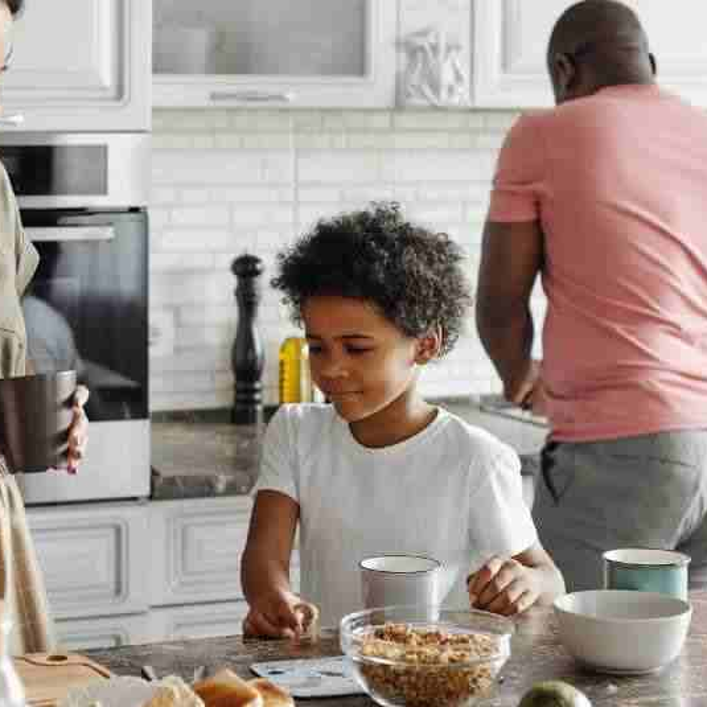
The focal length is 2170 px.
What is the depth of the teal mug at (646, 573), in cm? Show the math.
Edges: (603, 568), (689, 575)
True size ≈ 8.2 cm
Apparent size = sqrt((689 - 603)^2 + (575 - 568)^2) = 86 px
Distance = focal length * true size / apparent size = 2170 * 8.2 / 86 = 206.9 cm
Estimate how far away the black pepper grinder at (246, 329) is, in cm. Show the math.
Edges: (246, 253), (246, 425)
True size ≈ 30.9 cm
Apparent size = 425 - 253 = 172 px
Distance = focal length * true size / apparent size = 2170 * 30.9 / 172 = 389.8 cm
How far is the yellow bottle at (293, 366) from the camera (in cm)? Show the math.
Edges: (293, 337), (296, 403)
True size ≈ 11.9 cm
Apparent size = sqrt((296 - 293)^2 + (403 - 337)^2) = 66 px
Distance = focal length * true size / apparent size = 2170 * 11.9 / 66 = 391.3 cm
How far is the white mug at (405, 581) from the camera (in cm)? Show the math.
Edges: (361, 582), (442, 580)
True size ≈ 7.4 cm
Apparent size = sqrt((442 - 361)^2 + (582 - 580)^2) = 81 px
Distance = focal length * true size / apparent size = 2170 * 7.4 / 81 = 198.2 cm
